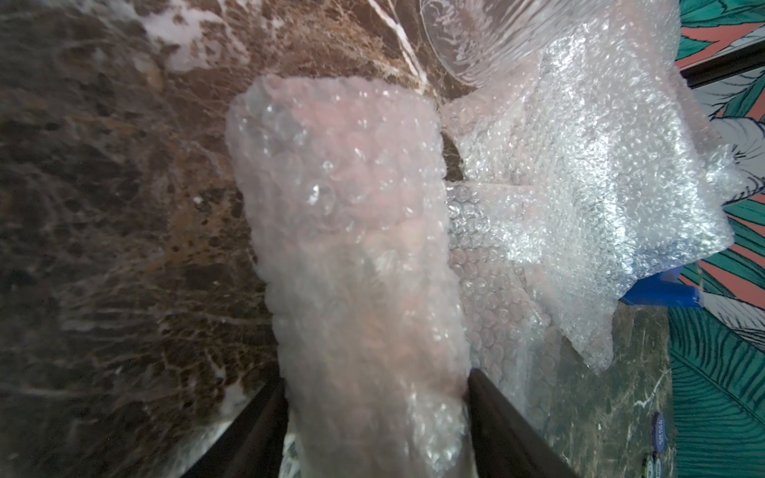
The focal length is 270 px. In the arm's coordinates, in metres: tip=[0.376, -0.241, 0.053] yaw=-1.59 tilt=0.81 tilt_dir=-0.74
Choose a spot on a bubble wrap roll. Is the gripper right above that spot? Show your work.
Bubble wrap roll: at (336, 145)
Spot straight below the gripper: (376, 383)
Error right in the picture ≈ -0.025 m
Error up in the picture ≈ 0.070 m
Picture right, in the arm's axes = (cos(yaw), sin(yaw)) = (cos(-1.59), sin(-1.59)) = (-0.019, -1.000)
Picture up, in the arm's axes = (-sin(yaw), cos(yaw)) = (1.000, -0.019)
Move = error right · picture right + error up · picture up = -0.025 · (-0.019, -1.000) + 0.070 · (1.000, -0.019) = (0.070, 0.024) m
Target = tip + move = (0.376, -0.241) + (0.070, 0.024) = (0.446, -0.217) m
Length of the move = √(0.070² + 0.024²) = 0.074 m
Lined up (within 0.02 m)? 0.074 ≥ 0.02, so no
